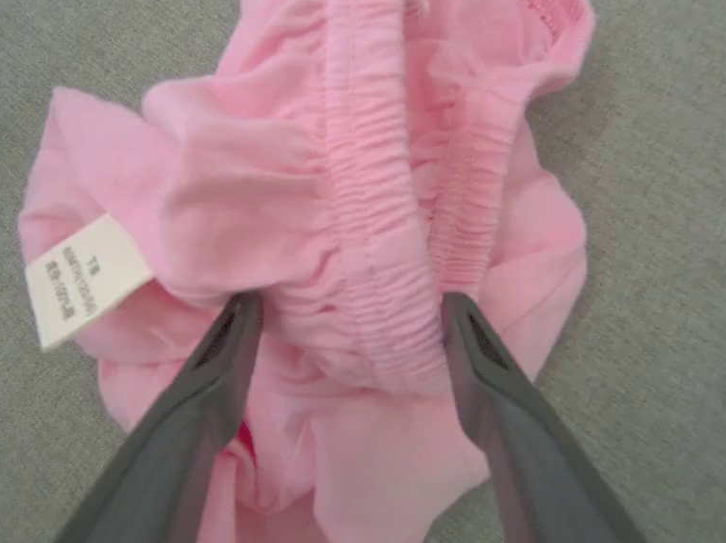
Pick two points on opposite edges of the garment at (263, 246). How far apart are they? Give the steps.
Actual size ≈ 16.3 cm
Opposite edges: (23, 246), (583, 246)
Size in pixels = 583 - 23 = 560 px
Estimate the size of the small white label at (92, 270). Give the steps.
Actual size ≈ 2.7 cm
Opposite edges: (33, 311), (134, 242)
Size in pixels = sqrt((134 - 33)^2 + (311 - 242)^2) = 122 px
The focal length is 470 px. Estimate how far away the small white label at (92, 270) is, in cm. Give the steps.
Depth = focal length * actual size / size in pixels = 470 * 2.7 / 122 = 10.4 cm
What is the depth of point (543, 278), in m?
0.145
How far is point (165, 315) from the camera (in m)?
0.119
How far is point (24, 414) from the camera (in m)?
0.159
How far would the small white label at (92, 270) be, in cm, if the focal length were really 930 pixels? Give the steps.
Depth = focal length * actual size / size in pixels = 930 * 2.7 / 122 = 20.6 cm
